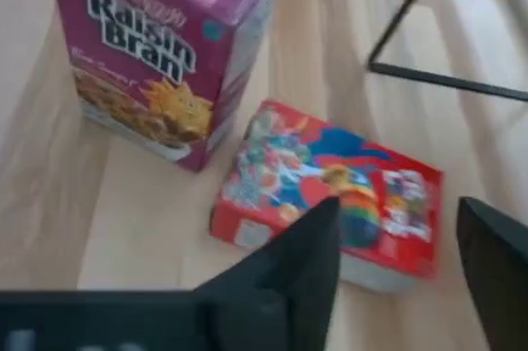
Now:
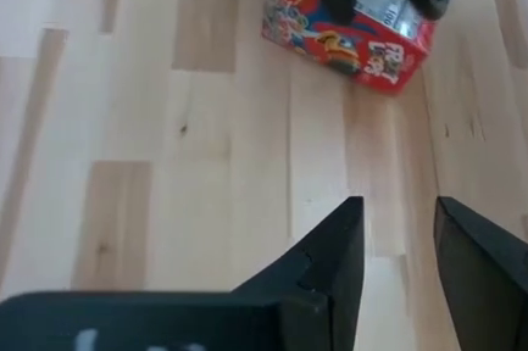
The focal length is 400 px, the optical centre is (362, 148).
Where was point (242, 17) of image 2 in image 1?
[103, 210]
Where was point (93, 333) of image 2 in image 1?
on the gripper
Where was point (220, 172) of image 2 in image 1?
out of view
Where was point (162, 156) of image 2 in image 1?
out of view
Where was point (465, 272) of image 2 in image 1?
on the gripper
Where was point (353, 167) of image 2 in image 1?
out of view
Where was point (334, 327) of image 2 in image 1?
on the gripper
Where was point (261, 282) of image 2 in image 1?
on the gripper
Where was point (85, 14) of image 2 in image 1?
out of view
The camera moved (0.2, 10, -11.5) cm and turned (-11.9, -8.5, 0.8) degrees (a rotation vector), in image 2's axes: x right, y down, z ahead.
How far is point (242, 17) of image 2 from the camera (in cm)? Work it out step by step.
Match in image 1: (103, 210)
Lens distortion: small
Corrected for the turn = (103, 210) rotated by (11.9, 8.5, -0.8) degrees = (183, 128)
Shift in y = 128 - 17 = 111 px
Pixels from centre = 128 - 148 = -20 px
Depth = (focal length · move down - pixels from centre · move ahead) / shift = (400 · 10 - (-20) · (-11.5)) / 111 = (4000 - 230) / 111 = 3770 / 111 = 34.0 cm
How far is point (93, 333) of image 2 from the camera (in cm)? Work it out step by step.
Match in image 1: it moves with the camera, so can't triangulate
Estimated depth ≈ 3.5 cm
